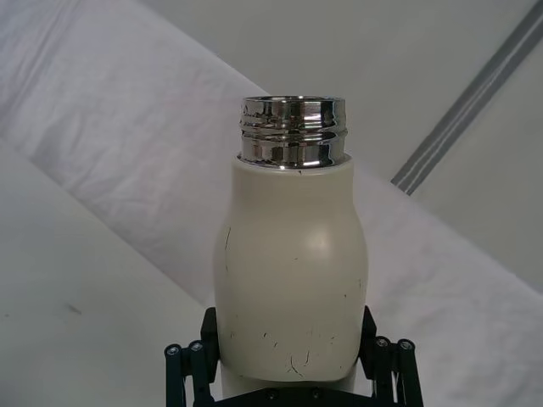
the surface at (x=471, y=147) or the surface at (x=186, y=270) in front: The surface at (x=186, y=270).
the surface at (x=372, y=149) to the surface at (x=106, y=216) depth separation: 5.6 inches.
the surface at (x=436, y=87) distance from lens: 27.1 inches.
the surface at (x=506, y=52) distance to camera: 25.9 inches.
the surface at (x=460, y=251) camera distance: 19.1 inches.
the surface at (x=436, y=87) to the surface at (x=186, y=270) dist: 24.2 inches.
